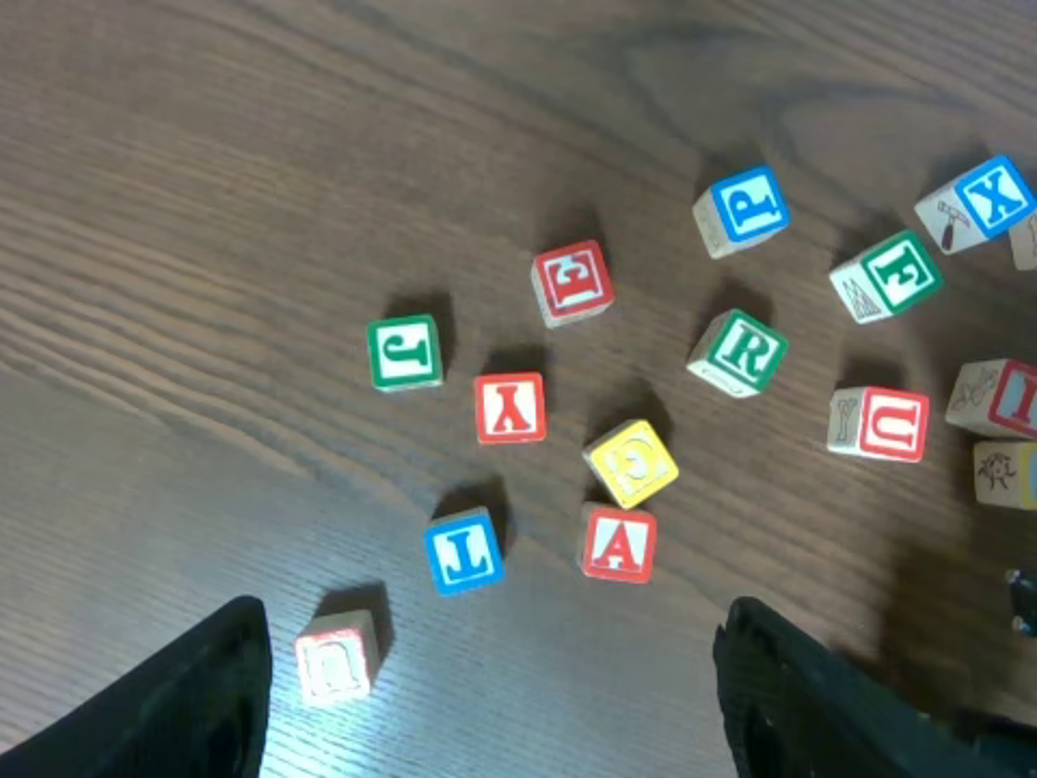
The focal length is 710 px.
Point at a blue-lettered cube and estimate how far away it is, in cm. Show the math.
Position in the image: (463, 539)
Edges: (453, 514), (474, 589)
Size in the image = √((474 − 453)² + (589 − 514)²) = 78 px
Actual size ≈ 3.4 cm
Distance from the camera = focal length × actual size / size in the image = 710 × 3.4 / 78 = 30.9 cm
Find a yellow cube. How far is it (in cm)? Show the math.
Position in the image: (629, 461)
Edges: (612, 433), (651, 493)
Size in the image = √((651 − 612)² + (493 − 433)²) = 72 px
Actual size ≈ 3.2 cm
Distance from the camera = focal length × actual size / size in the image = 710 × 3.2 / 72 = 31.6 cm
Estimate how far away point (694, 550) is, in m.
0.340
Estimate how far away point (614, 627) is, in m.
0.338
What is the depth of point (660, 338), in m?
0.345
